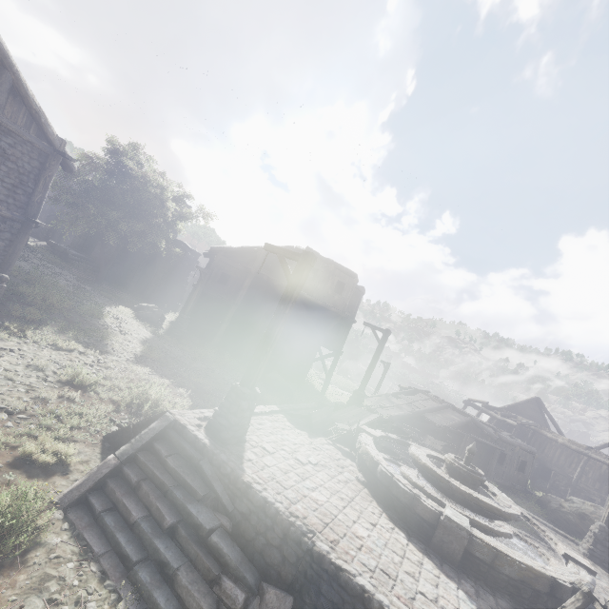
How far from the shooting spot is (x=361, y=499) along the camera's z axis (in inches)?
286

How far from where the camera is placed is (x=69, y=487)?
5.55m

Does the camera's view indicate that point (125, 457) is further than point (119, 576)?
Yes

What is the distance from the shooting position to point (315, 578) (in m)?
4.73

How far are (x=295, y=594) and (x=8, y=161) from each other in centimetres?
1538

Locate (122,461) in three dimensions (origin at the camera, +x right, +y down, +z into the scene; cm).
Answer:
(-357, 308, 596)

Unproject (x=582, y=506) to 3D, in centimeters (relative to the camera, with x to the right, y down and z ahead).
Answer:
(1731, 1258, 1894)

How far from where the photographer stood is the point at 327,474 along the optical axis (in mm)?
7730

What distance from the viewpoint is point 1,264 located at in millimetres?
11984

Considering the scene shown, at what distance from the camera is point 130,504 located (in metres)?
5.43

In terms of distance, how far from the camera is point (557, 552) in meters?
8.14

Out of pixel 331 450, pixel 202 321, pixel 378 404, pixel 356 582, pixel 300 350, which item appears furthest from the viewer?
pixel 378 404

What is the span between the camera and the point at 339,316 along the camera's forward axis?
73.8ft

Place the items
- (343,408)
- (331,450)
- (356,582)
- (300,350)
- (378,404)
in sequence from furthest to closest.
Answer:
(378,404)
(300,350)
(343,408)
(331,450)
(356,582)

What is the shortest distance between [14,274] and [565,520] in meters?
34.7

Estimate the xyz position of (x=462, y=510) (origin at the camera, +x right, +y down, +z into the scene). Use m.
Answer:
(4.19, 5.44, 8.05)

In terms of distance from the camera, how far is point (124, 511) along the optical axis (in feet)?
17.6

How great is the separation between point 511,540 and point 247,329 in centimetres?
1963

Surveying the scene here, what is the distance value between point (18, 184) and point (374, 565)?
52.9 ft

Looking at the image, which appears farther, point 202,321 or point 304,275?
point 202,321

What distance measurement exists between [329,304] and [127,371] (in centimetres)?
1321

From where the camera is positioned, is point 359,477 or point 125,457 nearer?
point 125,457

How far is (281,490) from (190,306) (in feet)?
56.6
